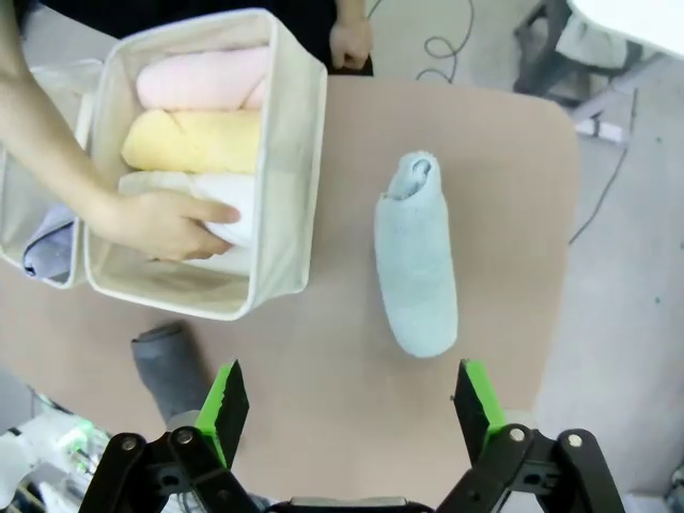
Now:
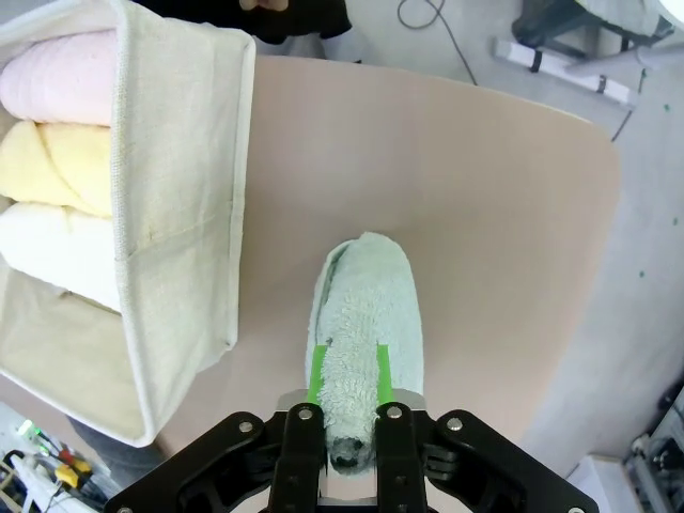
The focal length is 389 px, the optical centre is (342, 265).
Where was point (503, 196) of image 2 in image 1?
[496, 153]
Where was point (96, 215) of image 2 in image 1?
[214, 169]
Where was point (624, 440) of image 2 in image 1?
[663, 474]
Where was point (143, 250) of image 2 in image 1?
[272, 154]
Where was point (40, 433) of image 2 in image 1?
[80, 449]
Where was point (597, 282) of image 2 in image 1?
[617, 313]
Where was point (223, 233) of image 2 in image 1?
[308, 182]
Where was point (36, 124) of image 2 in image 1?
[166, 111]
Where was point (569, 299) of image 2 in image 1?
[559, 227]
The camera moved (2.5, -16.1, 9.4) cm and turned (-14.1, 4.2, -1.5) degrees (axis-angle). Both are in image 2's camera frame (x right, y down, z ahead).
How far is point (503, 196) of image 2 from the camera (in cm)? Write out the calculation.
Same point in image 1: (496, 153)
Lens distortion: too large to triangulate
Depth: about 27.0 cm
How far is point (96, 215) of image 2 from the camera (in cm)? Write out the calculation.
Same point in image 1: (214, 169)
Lens distortion: too large to triangulate
Depth: about 25.2 cm
